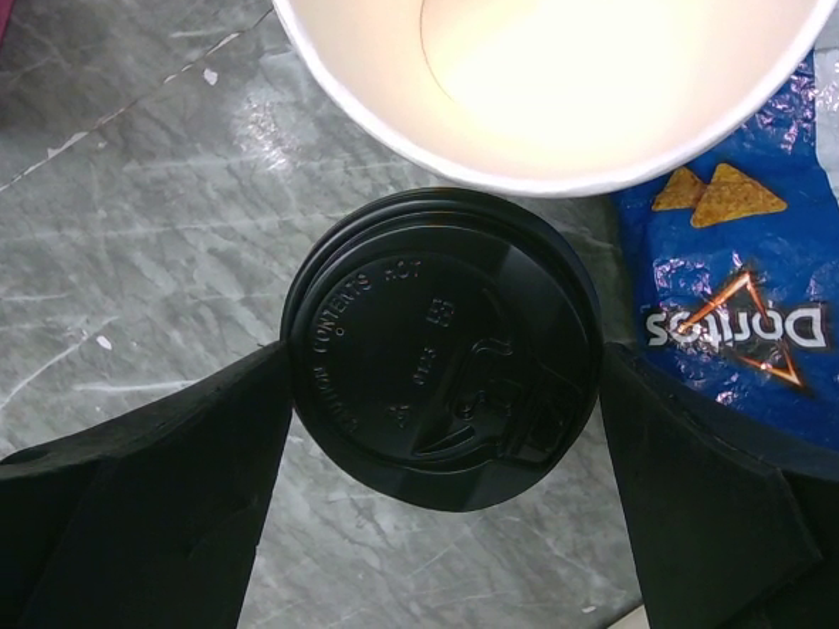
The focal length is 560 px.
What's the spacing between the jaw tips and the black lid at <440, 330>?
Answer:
11 mm
